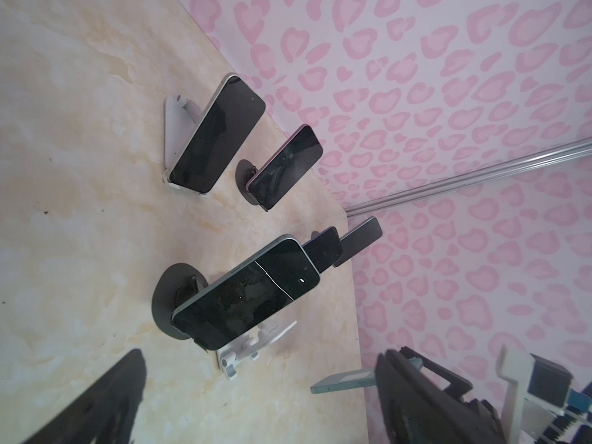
In image terms, is the needed movement of the round stand near column 182, row 281 to the left or to the right to align it with the gripper?
[A] left
[B] right

B

Measured directly from the gripper's fingertips, is the phone stand near column 182, row 111 at most 60 cm away?
[A] Yes
[B] No

A

From the gripper's fingertips, is the white stand near column 268, row 335 at most 54 cm away in a straight line?
[A] No
[B] Yes

B

Picture the gripper moving 10 cm forward the way it points: would its fingertips end up past the round stand near column 182, row 281?
[A] Yes
[B] No

B

